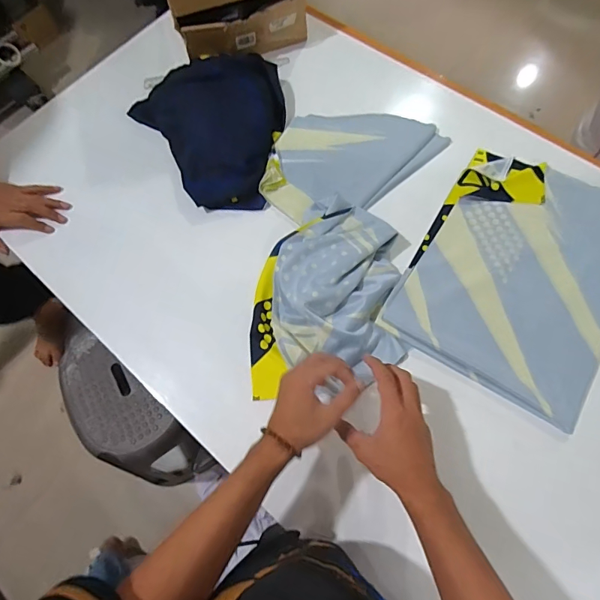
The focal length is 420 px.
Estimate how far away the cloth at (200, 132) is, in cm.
76.9
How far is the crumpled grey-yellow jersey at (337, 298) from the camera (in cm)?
64.2
